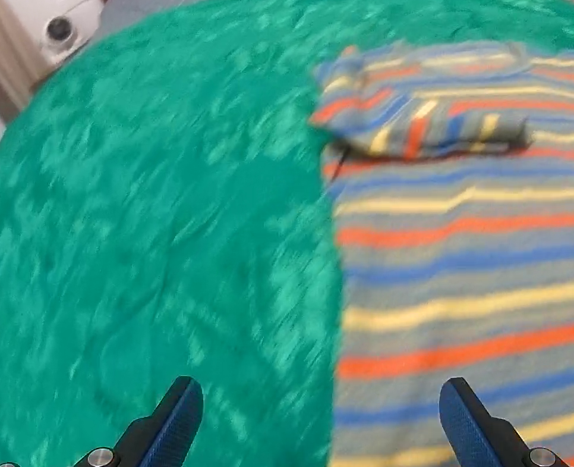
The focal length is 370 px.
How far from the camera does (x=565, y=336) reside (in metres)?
0.16

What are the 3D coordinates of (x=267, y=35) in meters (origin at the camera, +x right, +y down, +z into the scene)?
(-0.038, -0.334, 0.555)

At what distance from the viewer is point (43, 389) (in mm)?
230

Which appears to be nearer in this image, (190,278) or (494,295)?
(494,295)

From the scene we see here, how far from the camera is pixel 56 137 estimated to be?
53.2 centimetres

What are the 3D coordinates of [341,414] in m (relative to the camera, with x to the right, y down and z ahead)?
(0.028, 0.093, 0.173)

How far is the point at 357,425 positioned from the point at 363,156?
20.4 centimetres

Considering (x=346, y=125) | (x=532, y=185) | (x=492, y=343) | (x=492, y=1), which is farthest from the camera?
(x=492, y=1)

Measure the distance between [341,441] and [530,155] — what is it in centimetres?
25.7

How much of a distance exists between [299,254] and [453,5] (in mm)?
590

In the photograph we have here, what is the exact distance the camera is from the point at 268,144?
33.7 centimetres

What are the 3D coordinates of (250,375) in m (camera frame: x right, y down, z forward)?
(-0.022, 0.082, 0.202)

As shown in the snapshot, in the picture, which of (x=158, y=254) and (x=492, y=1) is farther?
(x=492, y=1)

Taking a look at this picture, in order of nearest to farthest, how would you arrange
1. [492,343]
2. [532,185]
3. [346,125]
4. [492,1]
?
[492,343], [532,185], [346,125], [492,1]

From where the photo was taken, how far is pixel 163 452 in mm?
76

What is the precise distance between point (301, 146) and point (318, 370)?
20.1 centimetres

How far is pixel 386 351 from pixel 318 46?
0.44 metres

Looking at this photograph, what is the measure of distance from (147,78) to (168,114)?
0.645ft

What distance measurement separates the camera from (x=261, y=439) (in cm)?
17.8

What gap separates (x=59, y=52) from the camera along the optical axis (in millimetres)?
1615

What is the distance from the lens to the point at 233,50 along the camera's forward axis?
0.54m

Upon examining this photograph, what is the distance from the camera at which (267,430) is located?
180 mm
